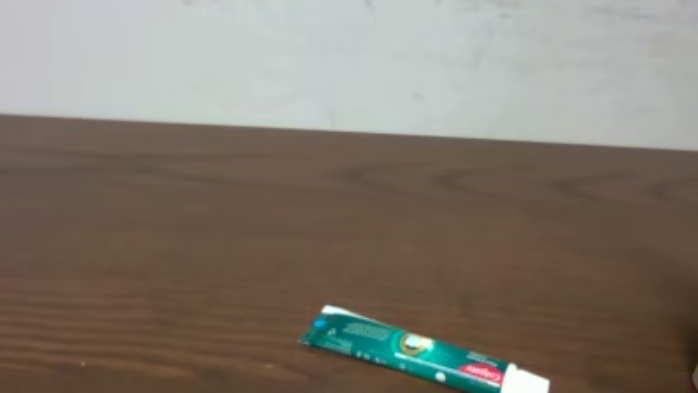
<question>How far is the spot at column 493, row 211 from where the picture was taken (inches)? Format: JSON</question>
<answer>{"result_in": 18.8}</answer>
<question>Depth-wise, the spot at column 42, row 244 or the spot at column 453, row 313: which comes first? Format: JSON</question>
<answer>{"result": "spot at column 453, row 313"}</answer>
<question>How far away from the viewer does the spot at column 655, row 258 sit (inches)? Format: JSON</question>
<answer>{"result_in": 16.5}</answer>
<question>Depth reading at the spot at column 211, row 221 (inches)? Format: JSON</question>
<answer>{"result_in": 18.2}</answer>
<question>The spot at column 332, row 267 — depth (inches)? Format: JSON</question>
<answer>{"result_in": 16.1}</answer>
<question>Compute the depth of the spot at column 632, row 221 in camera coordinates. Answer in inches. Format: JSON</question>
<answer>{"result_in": 18.3}</answer>
